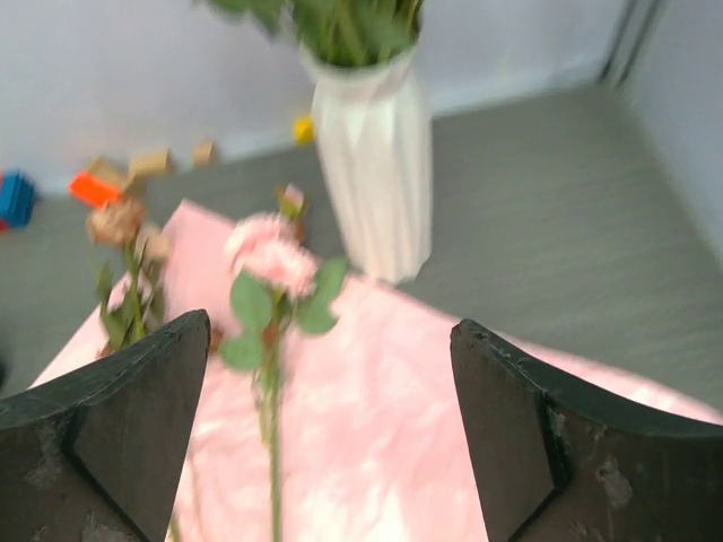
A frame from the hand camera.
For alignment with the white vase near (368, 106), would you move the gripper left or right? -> right
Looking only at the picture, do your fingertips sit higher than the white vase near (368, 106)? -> no
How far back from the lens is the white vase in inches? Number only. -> 11.3
